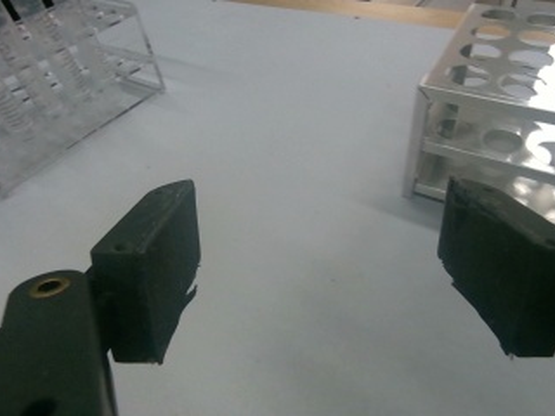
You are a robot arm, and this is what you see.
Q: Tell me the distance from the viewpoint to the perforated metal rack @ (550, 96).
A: ~15.1 centimetres
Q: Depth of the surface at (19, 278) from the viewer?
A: ~21.4 centimetres
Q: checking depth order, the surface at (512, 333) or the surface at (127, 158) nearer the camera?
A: The surface at (512, 333)
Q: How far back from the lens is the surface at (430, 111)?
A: ~17.8 centimetres
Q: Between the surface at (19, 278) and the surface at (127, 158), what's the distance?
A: ~10.4 centimetres
